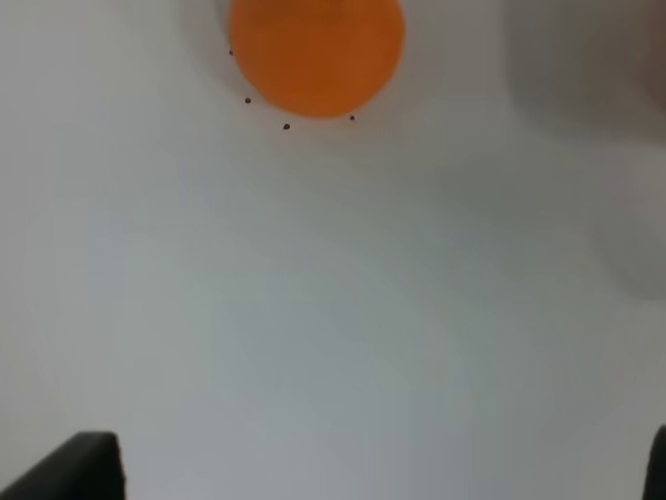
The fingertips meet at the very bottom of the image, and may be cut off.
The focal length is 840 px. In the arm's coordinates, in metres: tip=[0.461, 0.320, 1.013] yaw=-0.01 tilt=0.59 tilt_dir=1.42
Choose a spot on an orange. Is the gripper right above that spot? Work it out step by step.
Orange: at (316, 31)
Going straight down, the gripper lands at: (315, 451)
Error right in the picture ≈ -0.001 m
Error up in the picture ≈ 0.197 m
Picture right, in the arm's axes = (cos(yaw), sin(yaw)) = (cos(-0.01), sin(-0.01)) = (1.000, -0.010)
Picture up, in the arm's axes = (-sin(yaw), cos(yaw)) = (0.010, 1.000)
Move = error right × picture right + error up × picture up = -0.001 × (1.000, -0.010) + 0.197 × (0.010, 1.000) = (0.001, 0.197) m
Target = tip + move = (0.461, 0.320) + (0.001, 0.197) = (0.462, 0.517) m
Length of the move = √(0.001² + 0.197²) = 0.197 m
Lined up (within 0.02 m)? 0.197 ≥ 0.02, so no
